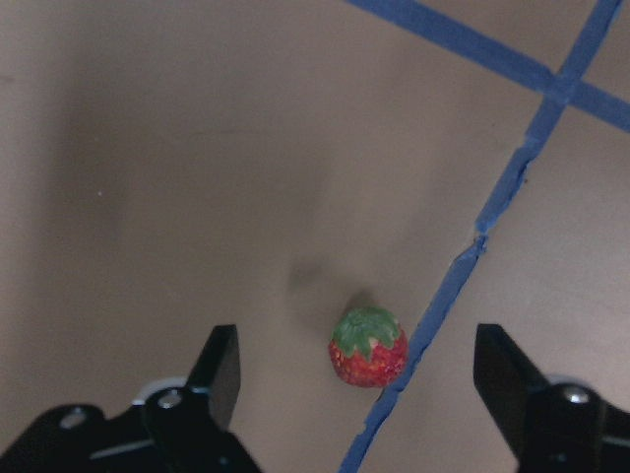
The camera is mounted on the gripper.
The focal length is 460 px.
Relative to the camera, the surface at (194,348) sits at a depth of 20.1 cm.
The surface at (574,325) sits 21.0 cm from the camera.
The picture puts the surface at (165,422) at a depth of 9.6 cm.
